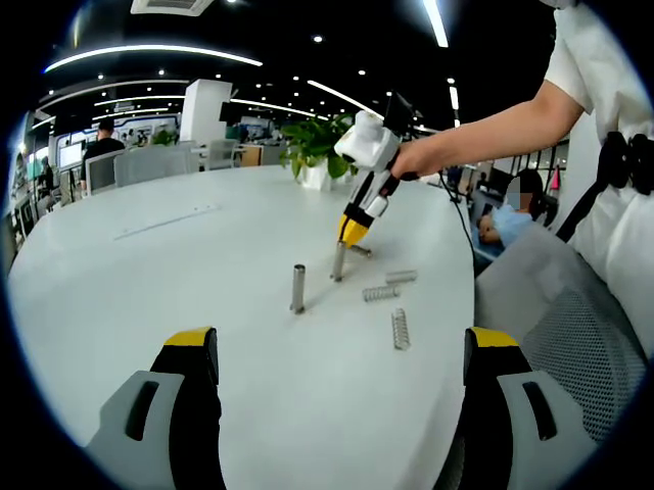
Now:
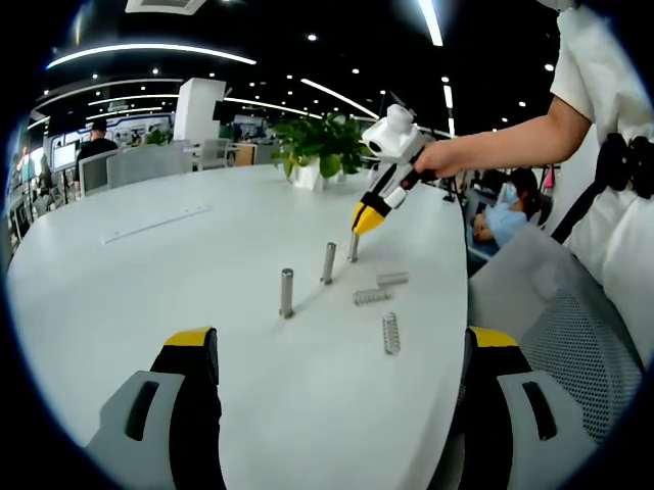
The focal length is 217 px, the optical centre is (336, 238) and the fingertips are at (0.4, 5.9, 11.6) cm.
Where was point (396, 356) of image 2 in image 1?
[406, 351]
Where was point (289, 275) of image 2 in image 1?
[301, 270]
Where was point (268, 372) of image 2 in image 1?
[277, 367]
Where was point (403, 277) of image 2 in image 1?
[411, 275]
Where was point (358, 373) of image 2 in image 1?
[367, 368]
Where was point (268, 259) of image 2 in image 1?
[274, 258]
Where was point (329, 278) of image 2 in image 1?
[339, 275]
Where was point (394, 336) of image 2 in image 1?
[404, 332]
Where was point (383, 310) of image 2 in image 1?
[392, 307]
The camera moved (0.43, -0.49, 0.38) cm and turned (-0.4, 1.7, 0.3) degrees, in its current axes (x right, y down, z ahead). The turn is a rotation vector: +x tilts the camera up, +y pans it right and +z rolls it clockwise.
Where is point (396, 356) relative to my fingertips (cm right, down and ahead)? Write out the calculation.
Match in image 1: (406, 351)
Lens distortion: too large to triangulate
Estimated depth ≈ 19.2 cm
Right of the camera ≈ 6.2 cm
Down from the camera ≈ 12.1 cm
Offset = (right, down, depth) - fingertips = (6.2, 12.1, 19.2) - (0.4, 5.9, 11.6) = (5.8, 6.2, 7.6) cm
If I closed now, would that point be between the fingertips? no
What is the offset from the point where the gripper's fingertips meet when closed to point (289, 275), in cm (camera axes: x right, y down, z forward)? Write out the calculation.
Match in image 1: (301, 270)
Lens distortion: small
Corrected for the turn = (301, 270) rotated by (0.4, -1.7, -0.3) degrees = (295, 269)
Disparity in x = 295 - 289 = 6 px, too small to triangulate
Estimated depth ≈ 19.9 cm
Right of the camera = (x - centre x) × depth / focal length = (289 - 336) × 19.9 / 217 = -4.3 cm
Down from the camera = (y - centre y) × depth / focal length = (275 - 238) × 19.9 / 217 = 3.4 cm
Offset = (right, down, depth) - fingertips = (-4.3, 3.4, 19.9) - (0.4, 5.9, 11.6) = (-4.7, -2.5, 8.3) cm
If I closed now, would that point be between the fingertips? no
